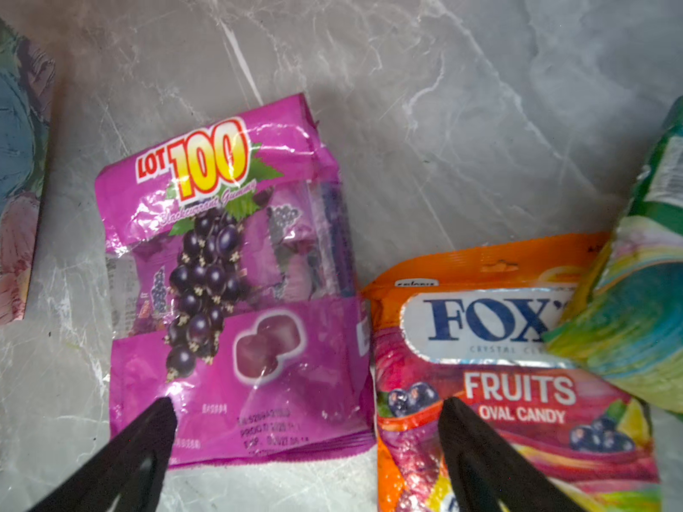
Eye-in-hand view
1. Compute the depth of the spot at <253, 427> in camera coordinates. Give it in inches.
roughly 4.9 in
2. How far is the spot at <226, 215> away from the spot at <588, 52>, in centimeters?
roughly 22.5 cm
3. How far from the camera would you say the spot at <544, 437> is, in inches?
roughly 5.5 in
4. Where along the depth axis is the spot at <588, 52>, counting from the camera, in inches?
roughly 7.3 in
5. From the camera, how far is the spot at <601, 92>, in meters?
roughly 0.181 m
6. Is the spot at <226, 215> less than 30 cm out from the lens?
yep
